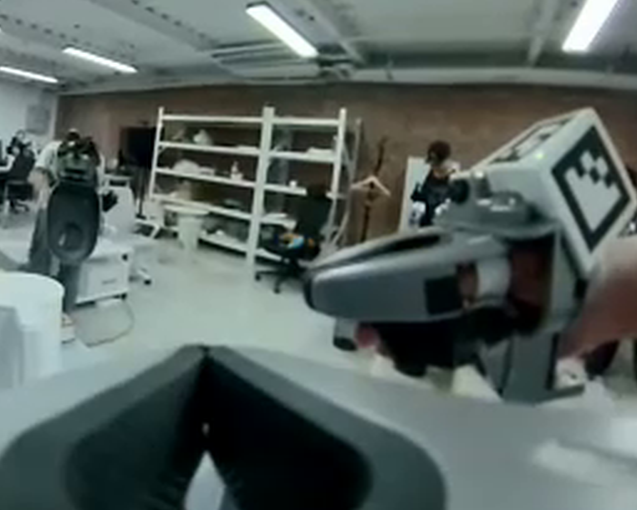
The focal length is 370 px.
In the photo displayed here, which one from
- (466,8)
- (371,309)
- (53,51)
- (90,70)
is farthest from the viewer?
(90,70)

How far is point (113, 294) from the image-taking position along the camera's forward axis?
2704 mm

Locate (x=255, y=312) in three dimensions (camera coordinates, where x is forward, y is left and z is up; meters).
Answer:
(3.300, 0.529, -0.505)

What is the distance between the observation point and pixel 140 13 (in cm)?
314.9

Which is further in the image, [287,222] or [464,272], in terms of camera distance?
[287,222]

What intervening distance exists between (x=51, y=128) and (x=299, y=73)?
3.677 metres

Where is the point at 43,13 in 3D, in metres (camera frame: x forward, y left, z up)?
(3.031, 3.164, 2.846)

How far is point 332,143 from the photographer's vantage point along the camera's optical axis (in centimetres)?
470.0

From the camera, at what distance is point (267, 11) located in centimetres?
263.4

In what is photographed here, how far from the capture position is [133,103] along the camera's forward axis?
16.775ft

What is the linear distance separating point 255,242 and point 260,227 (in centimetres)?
20.3

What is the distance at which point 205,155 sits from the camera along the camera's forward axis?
4905mm

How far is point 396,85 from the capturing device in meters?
4.440

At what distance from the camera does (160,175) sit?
16.020ft

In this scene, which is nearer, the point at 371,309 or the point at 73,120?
the point at 371,309

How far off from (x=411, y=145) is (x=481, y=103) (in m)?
0.941

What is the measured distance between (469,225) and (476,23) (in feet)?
13.463

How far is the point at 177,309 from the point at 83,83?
3.869 m

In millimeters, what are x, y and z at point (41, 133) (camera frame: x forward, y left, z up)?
(4120, 3860, 1619)

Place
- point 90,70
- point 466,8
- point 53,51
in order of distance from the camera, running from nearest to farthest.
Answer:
point 466,8 < point 53,51 < point 90,70

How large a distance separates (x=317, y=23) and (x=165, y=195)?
10.059 ft

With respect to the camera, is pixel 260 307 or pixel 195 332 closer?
pixel 195 332

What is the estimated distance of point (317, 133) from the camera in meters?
4.748
